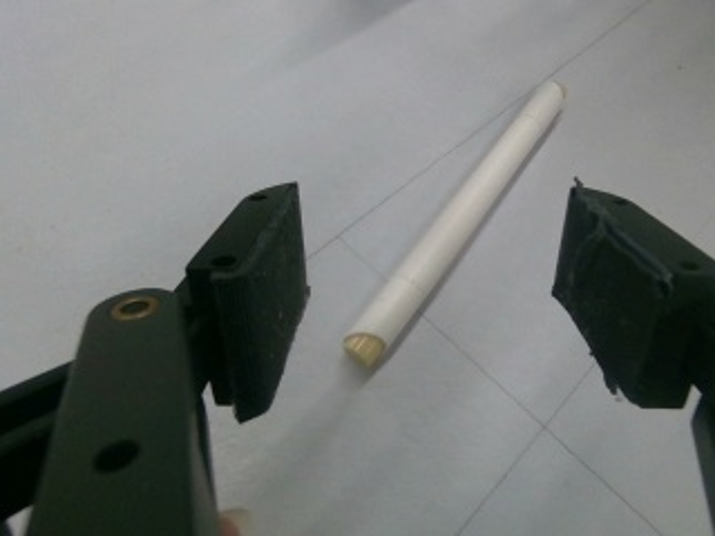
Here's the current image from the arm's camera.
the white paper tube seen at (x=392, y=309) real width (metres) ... 0.013
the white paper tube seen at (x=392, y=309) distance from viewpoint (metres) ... 0.148
